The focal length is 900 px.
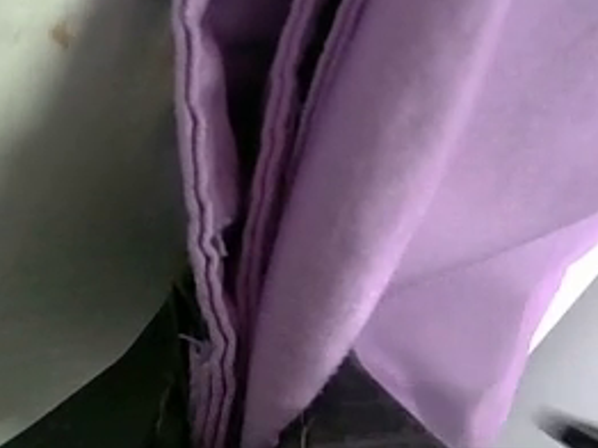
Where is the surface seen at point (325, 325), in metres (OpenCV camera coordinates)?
(0.003, 0.011, 0.098)

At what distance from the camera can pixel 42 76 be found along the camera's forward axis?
8.7 centimetres

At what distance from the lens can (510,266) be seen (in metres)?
0.22

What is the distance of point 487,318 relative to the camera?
221 mm

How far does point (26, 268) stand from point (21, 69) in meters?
0.03

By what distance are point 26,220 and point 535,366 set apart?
82.8 centimetres

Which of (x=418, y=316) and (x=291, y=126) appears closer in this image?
(x=291, y=126)

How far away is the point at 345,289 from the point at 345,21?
0.03m

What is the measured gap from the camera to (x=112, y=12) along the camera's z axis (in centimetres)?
8.8

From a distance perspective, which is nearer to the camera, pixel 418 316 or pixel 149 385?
pixel 149 385

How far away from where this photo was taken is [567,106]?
162 millimetres

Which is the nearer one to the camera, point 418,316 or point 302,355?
point 302,355

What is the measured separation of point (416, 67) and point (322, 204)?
17 mm

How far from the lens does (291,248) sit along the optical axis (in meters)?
0.10

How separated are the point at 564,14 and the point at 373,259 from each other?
6.6cm

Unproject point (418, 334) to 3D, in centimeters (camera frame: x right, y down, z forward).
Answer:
(2.8, 2.6, 21.2)

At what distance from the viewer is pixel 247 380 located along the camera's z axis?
102 millimetres

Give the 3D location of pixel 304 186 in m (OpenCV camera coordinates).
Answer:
(0.001, -0.004, 0.098)

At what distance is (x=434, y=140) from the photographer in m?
0.10

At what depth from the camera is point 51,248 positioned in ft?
0.36

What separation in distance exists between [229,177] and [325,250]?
0.043 ft
